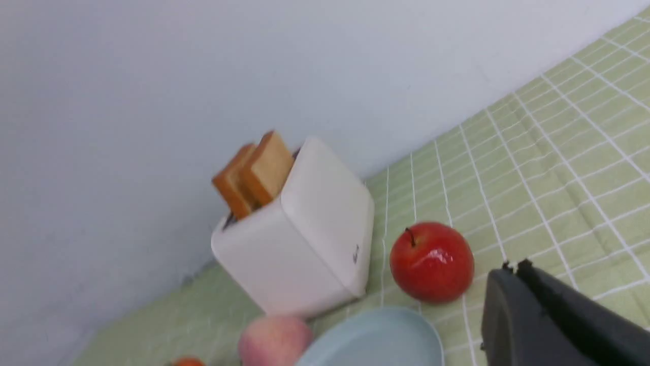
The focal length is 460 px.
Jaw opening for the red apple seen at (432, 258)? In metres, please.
0.078 metres

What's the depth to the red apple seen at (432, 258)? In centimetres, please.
42.0 centimetres

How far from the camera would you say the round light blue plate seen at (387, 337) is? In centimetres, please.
46.3 centimetres

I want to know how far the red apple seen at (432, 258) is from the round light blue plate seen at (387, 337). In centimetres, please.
10.2 centimetres

